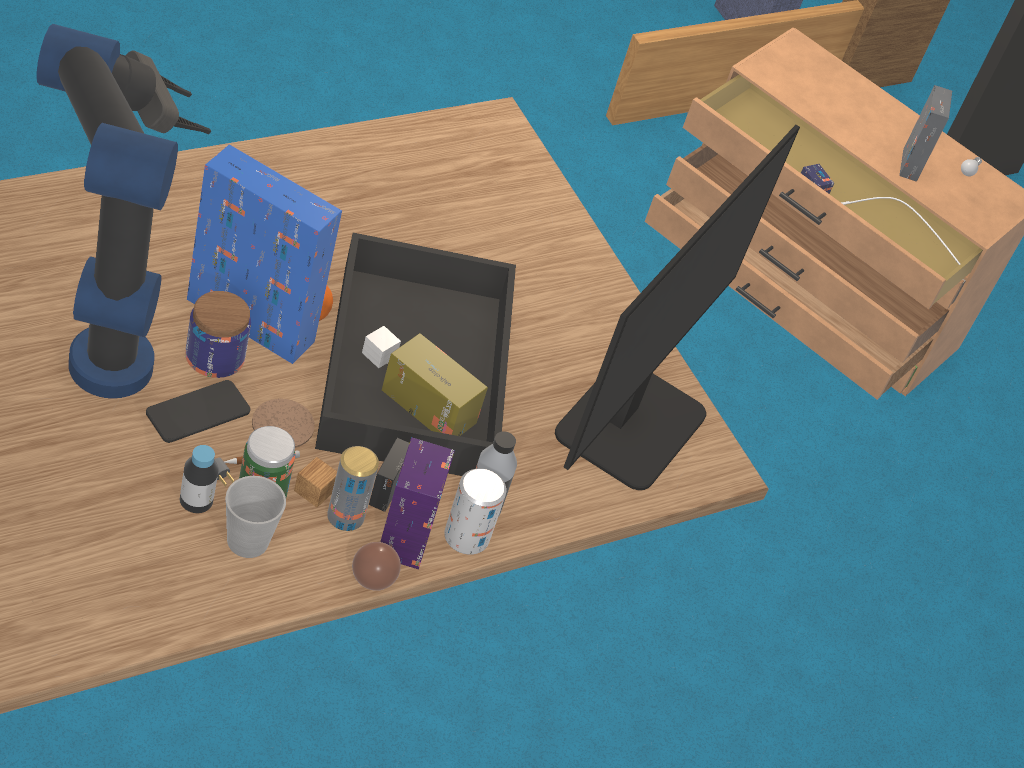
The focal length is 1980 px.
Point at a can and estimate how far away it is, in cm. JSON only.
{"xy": [475, 511], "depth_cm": 273.2}
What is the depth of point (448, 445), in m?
2.851
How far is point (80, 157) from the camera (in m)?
4.273
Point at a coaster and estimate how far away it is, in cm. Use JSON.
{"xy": [285, 419], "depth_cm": 289.4}
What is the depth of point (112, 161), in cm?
255.7
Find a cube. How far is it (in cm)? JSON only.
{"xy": [380, 346], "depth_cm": 297.8}
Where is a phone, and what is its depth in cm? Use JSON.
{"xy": [197, 411], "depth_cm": 286.3}
